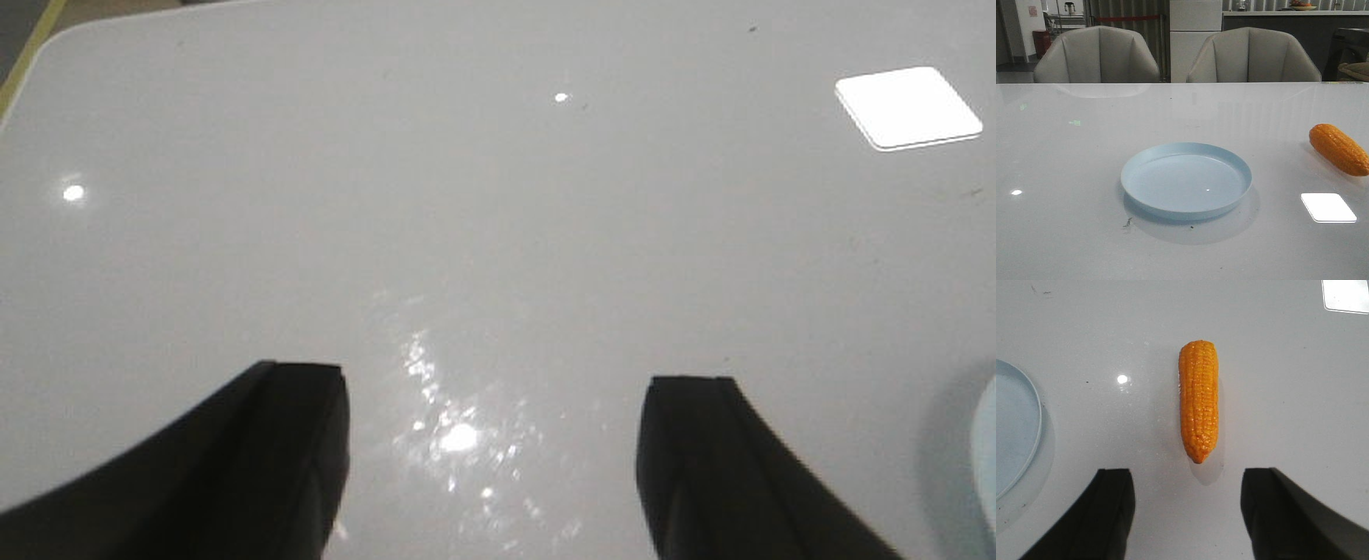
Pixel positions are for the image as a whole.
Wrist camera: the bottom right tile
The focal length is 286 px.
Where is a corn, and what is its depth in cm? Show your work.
Pixel: (1199, 399)
Endpoints: (1197, 341), (1200, 463)
Apparent size = sqrt((1200 - 1197)^2 + (463 - 341)^2) = 122 px
Actual size: about 13.1 cm
Distance from the camera = focal length * actual size / apparent size = 286 * 13.1 / 122 = 30.7 cm
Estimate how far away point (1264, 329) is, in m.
0.377
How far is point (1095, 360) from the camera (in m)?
0.355
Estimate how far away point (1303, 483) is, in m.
0.295
